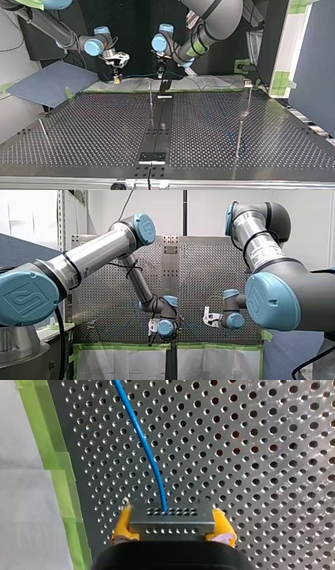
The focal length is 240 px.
- Who's farther from the camera here, the grey connector near [171, 519] or the spot at [152, 396]?
= spot at [152, 396]
- which of the spot at [97, 425] and the spot at [44, 516] does the camera see from farther away
= spot at [44, 516]
- The spot at [132, 425] or the spot at [175, 519], farther from camera?
= spot at [132, 425]
- Looking at this photo, is the spot at [135, 536] farther from the camera than the spot at [28, 409]?
= No.
- What's the straight distance from the grey connector near [171, 519] over to the spot at [44, 516], in inches? Leave out the unit.
= 14.4
- Roughly how far is the spot at [28, 409] from the spot at [135, 536] in the actual scene, in inches? Leave out the unit.
= 12.5
